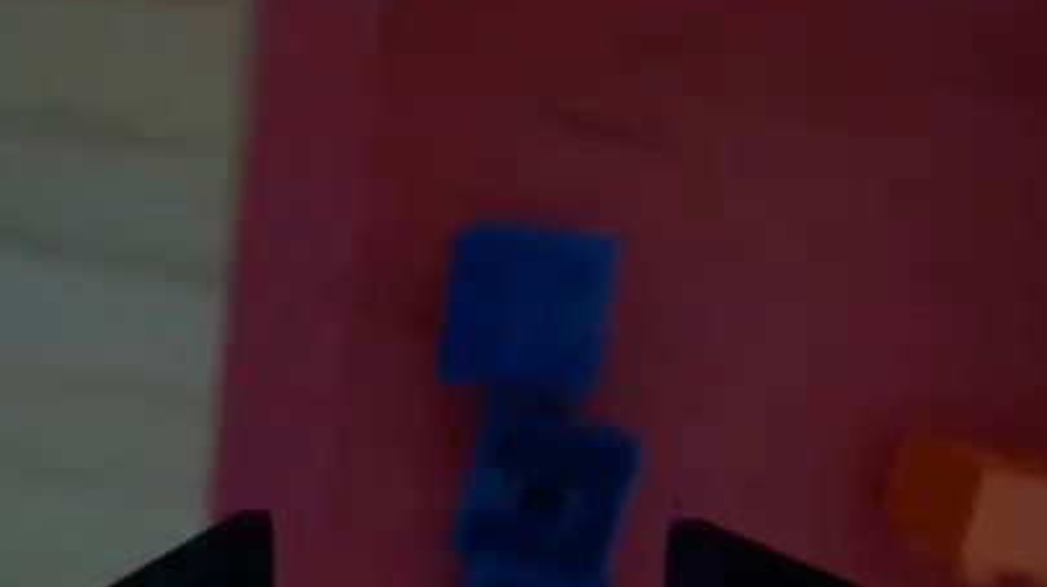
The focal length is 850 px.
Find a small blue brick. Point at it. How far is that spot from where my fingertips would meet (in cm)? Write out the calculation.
Where the fingertips would meet: at (482, 542), depth ~ 10.9 cm
Small blue brick: at (528, 303), depth ~ 16.7 cm
Forward = object depth - fingertip depth = 16.7 - 10.9 = 5.8 cm
Right of the fingertips ~ 1.5 cm
Down from the fingertips ~ -3.7 cm
Distance = sqrt(forward**2 + right**2 + down**2) = sqrt(5.8**2 + 1.5**2 + (-3.7)**2) = 7.0 cm
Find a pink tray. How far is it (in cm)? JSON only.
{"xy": [849, 122], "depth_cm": 17.8}
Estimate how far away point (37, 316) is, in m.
0.198
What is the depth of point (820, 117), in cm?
17.8
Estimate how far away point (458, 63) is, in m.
0.182
